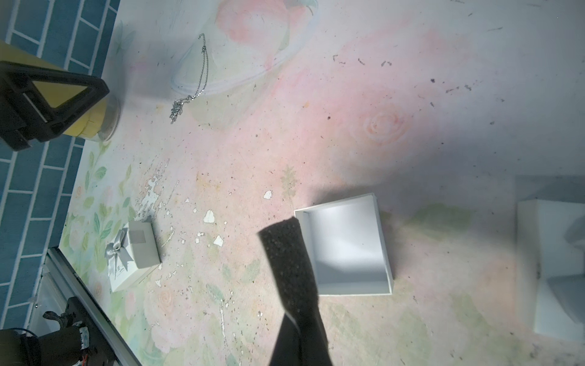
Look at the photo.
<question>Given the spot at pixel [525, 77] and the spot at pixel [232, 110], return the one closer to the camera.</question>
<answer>the spot at pixel [525, 77]</answer>
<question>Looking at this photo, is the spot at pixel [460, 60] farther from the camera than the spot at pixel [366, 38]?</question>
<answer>no</answer>
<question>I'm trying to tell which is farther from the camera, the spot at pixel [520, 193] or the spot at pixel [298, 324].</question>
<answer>the spot at pixel [520, 193]</answer>
